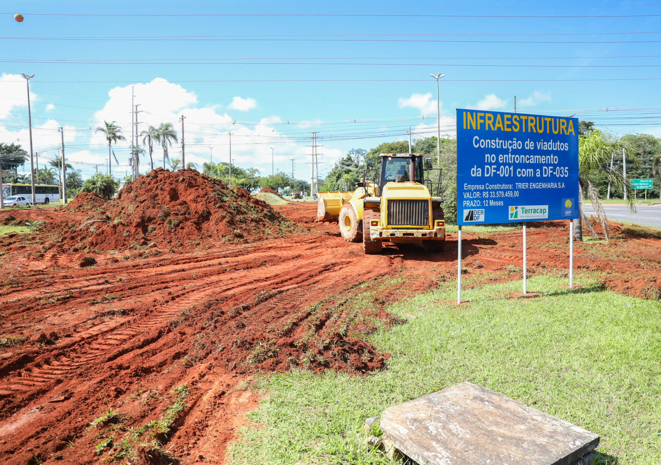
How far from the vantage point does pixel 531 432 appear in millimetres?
3275

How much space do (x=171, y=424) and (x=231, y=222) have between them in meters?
14.4

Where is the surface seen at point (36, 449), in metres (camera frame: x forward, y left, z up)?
(3.63, 2.59, -1.91)

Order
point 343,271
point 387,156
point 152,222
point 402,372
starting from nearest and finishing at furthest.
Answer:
point 402,372 < point 343,271 < point 387,156 < point 152,222

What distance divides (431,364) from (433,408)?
59.5 inches

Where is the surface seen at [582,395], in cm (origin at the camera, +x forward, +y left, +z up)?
(434, -265, -173)

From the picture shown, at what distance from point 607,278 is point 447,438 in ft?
26.2

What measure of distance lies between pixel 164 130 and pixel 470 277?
52.6 meters

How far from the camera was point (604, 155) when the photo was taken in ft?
48.7

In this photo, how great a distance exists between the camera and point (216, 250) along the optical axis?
49.1ft

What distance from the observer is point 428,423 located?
3.42 m

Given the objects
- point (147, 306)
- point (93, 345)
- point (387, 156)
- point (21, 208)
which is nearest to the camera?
point (93, 345)

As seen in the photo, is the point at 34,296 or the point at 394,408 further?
the point at 34,296

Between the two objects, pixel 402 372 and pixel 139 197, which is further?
pixel 139 197

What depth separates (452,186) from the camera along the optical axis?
20.7 meters

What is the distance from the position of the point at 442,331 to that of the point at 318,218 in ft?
48.9

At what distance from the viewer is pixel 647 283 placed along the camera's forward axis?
26.3 ft

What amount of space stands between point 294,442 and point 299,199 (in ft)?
238

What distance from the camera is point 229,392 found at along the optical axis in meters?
4.65

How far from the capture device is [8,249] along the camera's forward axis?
15.1 metres

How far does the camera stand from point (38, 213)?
87.5 feet

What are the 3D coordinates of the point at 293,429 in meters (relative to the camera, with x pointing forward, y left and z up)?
(3.84, 0.34, -1.84)

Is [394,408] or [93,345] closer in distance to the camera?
[394,408]
